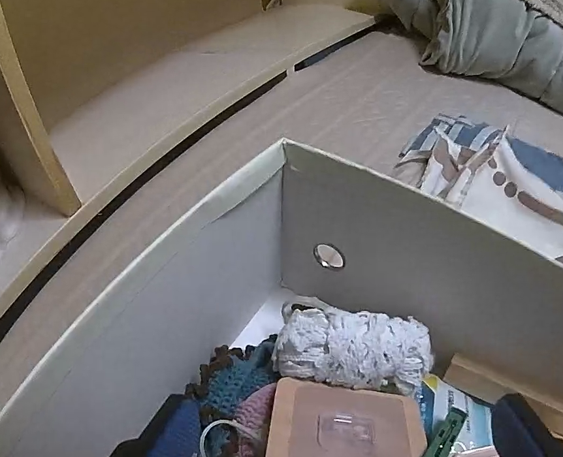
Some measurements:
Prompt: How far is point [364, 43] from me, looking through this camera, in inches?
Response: 25.7 in

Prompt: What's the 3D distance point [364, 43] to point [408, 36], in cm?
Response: 10.4 cm

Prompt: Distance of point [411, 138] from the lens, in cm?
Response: 42.3 cm

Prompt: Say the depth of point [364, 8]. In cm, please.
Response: 72.1 cm

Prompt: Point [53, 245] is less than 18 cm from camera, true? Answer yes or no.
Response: no

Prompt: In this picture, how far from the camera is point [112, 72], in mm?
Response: 561 mm

